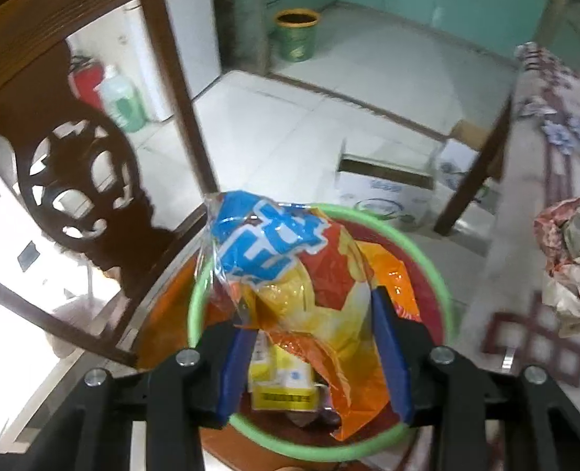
Point (x=200, y=43) appears at a camera distance of 131.9 centimeters.
The real-world distance between the green-rimmed bin at (x=319, y=451) and the carved wooden chair at (x=73, y=158) is approximately 38.6 centimeters.
In camera coordinates, the green-rimmed bin at (x=319, y=451) has a depth of 20.7 centimeters.
Point (x=275, y=115) lies at a distance from the glossy snack bag at (x=288, y=273) of about 143.3 centimeters.
Going straight from point (x=65, y=198) to point (x=161, y=374) covers 37.5 centimeters.
From where the picture was taken, the glossy snack bag at (x=288, y=273) is about 10.1 centimeters away.
Measured from the camera, point (x=275, y=115) sits behind the carved wooden chair at (x=73, y=158) by 110.8 centimeters.
Point (x=374, y=381) lies at a distance from point (x=284, y=67) of about 182.5 centimeters.
